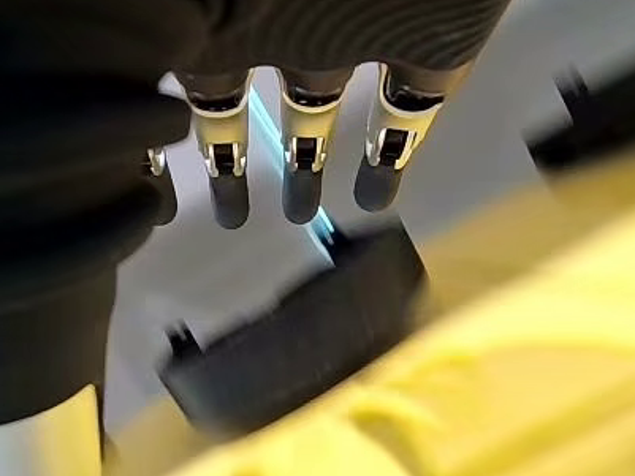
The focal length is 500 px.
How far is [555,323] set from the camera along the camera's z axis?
19.7 cm

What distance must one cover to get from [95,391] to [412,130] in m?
0.122

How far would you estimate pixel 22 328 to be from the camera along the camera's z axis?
6.4cm

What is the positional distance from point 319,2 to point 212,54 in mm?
19

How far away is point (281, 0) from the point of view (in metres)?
0.073

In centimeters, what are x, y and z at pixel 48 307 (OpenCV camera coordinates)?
(-3.6, 0.9, 6.4)

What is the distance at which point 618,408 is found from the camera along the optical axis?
15.0cm

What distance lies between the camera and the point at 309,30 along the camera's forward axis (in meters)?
0.083

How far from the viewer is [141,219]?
0.070 m

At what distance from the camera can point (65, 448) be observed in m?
0.077

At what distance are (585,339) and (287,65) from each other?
0.146m

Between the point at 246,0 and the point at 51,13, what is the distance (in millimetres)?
24

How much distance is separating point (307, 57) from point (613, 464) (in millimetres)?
133

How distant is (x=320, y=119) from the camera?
0.578 ft

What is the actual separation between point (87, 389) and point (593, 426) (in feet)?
0.466

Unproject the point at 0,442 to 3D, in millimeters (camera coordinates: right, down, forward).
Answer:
(-50, 32, 72)

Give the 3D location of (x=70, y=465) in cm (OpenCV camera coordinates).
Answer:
(-4.2, 3.9, 7.9)

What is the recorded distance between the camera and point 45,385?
70 millimetres
